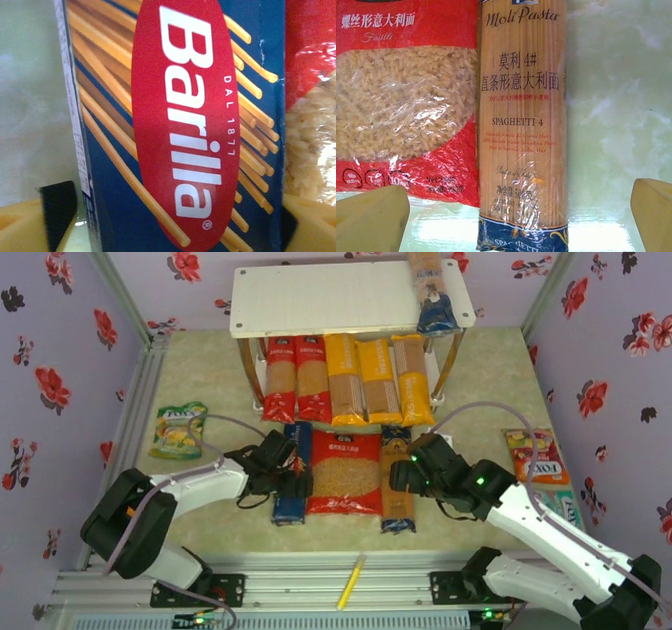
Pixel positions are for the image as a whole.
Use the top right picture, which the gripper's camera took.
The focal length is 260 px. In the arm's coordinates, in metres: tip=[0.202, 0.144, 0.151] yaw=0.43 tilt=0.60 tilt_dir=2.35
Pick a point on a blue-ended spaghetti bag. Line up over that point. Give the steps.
Blue-ended spaghetti bag: at (523, 101)
Where the gripper would land: (552, 157)
Gap right in the image ≈ -0.022 m
Gap up in the image ≈ 0.046 m
Image right, in the arm's axes = (cos(yaw), sin(yaw)) = (cos(0.43), sin(0.43)) = (0.909, 0.417)
Image up, in the arm's axes = (-sin(yaw), cos(yaw)) = (-0.417, 0.909)
Move = gap right × image right + gap up × image up = -0.022 × (0.909, 0.417) + 0.046 × (-0.417, 0.909) = (-0.039, 0.033) m
Goal = tip + move = (0.202, 0.144) + (-0.039, 0.033) = (0.163, 0.177) m
Length of the move = √((-0.039)² + 0.033²) = 0.051 m
Lined up to begin with (within 0.02 m)? 0.051 ≥ 0.02, so no
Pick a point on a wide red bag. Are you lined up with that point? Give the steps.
Wide red bag: at (401, 94)
Where the gripper would land: (552, 157)
Gap right in the image ≈ -0.131 m
Gap up in the image ≈ 0.057 m
Image right, in the arm's axes = (cos(yaw), sin(yaw)) = (cos(0.43), sin(0.43)) = (0.909, 0.417)
Image up, in the arm's axes = (-sin(yaw), cos(yaw)) = (-0.417, 0.909)
Move = gap right × image right + gap up × image up = -0.131 × (0.909, 0.417) + 0.057 × (-0.417, 0.909) = (-0.143, -0.003) m
Goal = tip + move = (0.202, 0.144) + (-0.143, -0.003) = (0.059, 0.141) m
Length of the move = √((-0.143)² + (-0.003)²) = 0.143 m
Lined up (within 0.02 m)? 0.143 ≥ 0.02, so no
